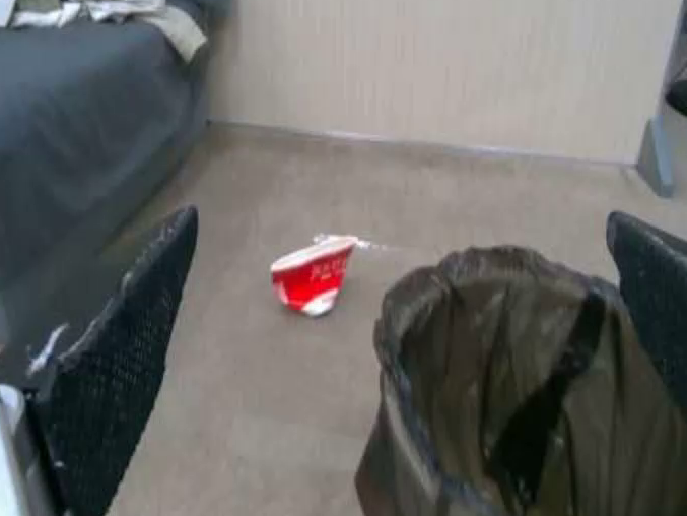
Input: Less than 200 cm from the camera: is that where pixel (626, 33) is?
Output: Yes.
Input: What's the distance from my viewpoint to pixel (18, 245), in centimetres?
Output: About 68.0 cm from the camera.
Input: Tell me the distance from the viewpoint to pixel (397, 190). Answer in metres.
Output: That's 1.166 m.
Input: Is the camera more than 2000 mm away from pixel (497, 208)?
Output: No.
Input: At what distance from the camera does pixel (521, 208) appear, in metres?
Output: The depth is 1.127 m.
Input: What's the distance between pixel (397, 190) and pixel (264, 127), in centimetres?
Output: Close to 43.0 cm.
